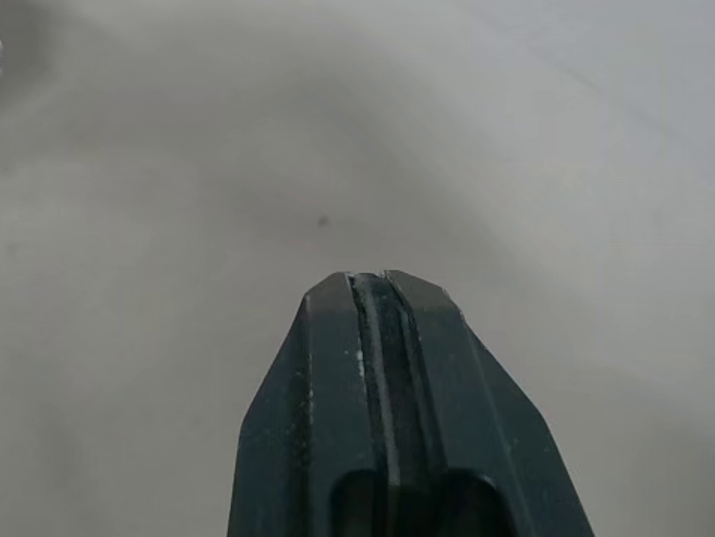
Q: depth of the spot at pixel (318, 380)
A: 6.6 centimetres or so.
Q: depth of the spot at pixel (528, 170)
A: 23.0 centimetres or so.
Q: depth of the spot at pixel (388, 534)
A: 6.1 centimetres or so.
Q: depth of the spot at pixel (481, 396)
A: 6.6 centimetres or so.
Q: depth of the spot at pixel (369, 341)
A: 7.2 centimetres or so.
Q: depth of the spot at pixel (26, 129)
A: 21.6 centimetres or so.
